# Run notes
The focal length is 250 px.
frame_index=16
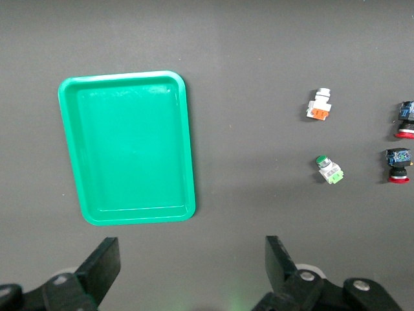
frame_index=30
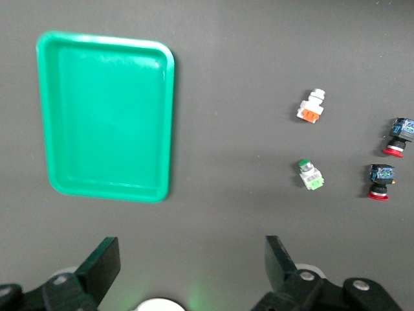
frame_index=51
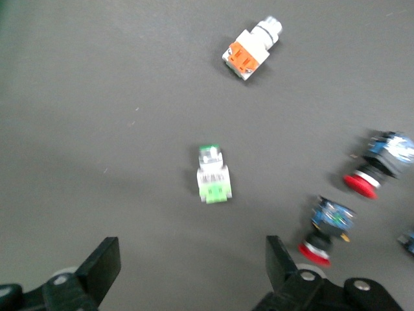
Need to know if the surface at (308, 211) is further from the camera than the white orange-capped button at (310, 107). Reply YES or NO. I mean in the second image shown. YES
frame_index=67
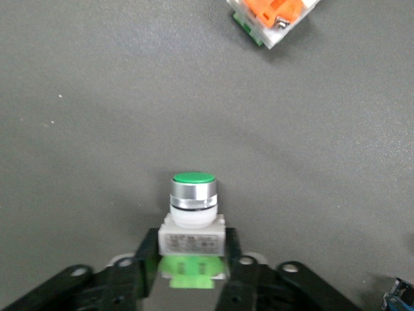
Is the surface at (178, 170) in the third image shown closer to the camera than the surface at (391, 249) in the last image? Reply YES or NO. NO
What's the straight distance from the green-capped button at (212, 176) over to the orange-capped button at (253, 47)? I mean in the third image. 14.4 cm
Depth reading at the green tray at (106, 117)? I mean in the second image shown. 53.5 cm
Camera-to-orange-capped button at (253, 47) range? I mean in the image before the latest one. 26.1 cm
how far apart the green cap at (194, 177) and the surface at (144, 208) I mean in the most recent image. 4.4 cm
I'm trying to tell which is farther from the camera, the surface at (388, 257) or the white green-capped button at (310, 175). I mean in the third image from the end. the surface at (388, 257)
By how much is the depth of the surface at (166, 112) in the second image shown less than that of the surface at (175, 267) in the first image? 14.1 cm
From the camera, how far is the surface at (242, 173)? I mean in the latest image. 16.2 cm
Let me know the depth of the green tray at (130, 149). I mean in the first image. 56.8 cm
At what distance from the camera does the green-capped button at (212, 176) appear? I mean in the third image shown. 28.3 cm
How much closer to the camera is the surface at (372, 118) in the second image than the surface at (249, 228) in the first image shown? 9.2 cm
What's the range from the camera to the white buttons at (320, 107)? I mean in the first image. 51.9 cm
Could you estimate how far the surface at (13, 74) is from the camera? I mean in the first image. 53.2 cm
